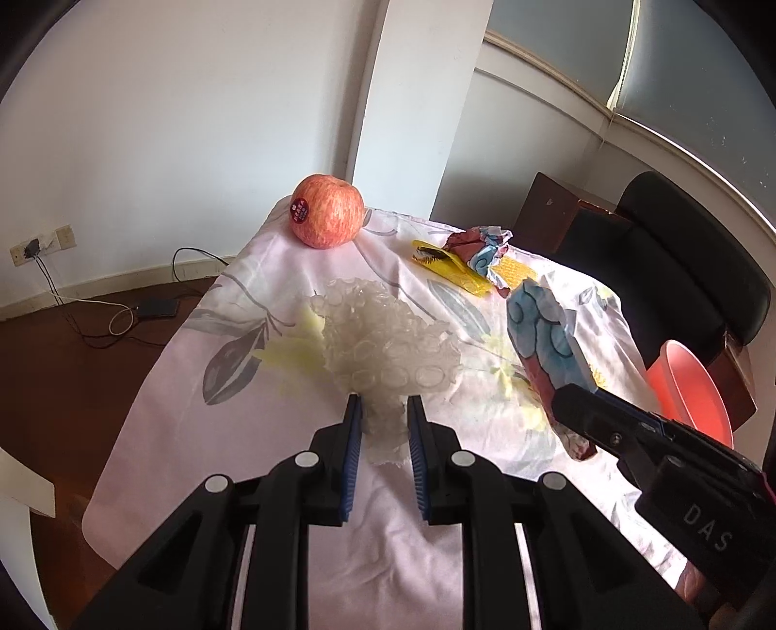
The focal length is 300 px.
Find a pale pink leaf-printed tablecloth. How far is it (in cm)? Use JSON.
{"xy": [194, 388], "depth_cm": 17.0}
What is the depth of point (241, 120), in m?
0.60
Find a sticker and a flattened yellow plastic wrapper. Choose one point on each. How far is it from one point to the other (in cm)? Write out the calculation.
Sticker: pixel (299, 211), depth: about 27.6 cm
Flattened yellow plastic wrapper: pixel (451, 269), depth: about 30.0 cm
Gap across the image: about 16.5 cm
Depth gap = 30.0 - 27.6 = 2.4 cm
Total distance = sqrt(gap across the image^2 + depth gap^2) = sqrt(16.5^2 + 2.4^2) = 16.7 cm
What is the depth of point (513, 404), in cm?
22.2
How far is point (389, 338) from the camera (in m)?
0.13
